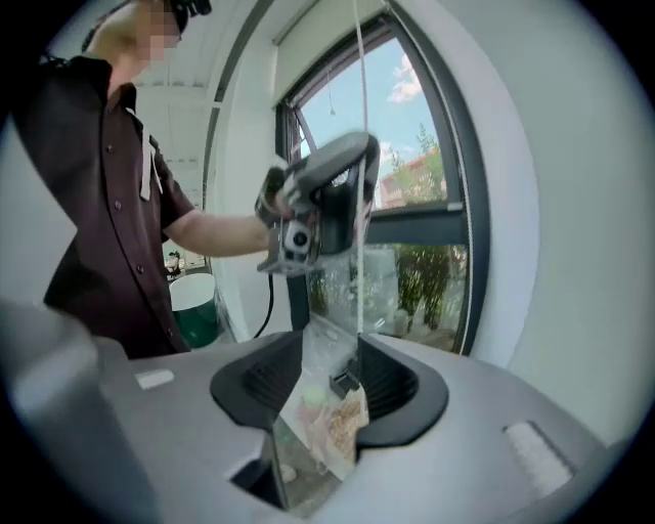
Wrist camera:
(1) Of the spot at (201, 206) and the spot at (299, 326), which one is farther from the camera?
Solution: The spot at (201, 206)
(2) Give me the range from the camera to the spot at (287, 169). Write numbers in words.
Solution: Sixteen centimetres
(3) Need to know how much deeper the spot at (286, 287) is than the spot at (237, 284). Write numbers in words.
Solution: Sixteen centimetres
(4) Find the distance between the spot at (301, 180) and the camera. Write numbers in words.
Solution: Fourteen centimetres
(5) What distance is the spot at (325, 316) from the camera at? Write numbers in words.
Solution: Eighty centimetres
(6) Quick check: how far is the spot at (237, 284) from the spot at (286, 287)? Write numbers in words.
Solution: Twenty-four centimetres
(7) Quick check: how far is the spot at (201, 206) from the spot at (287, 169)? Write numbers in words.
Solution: Five hundred ninety-six centimetres
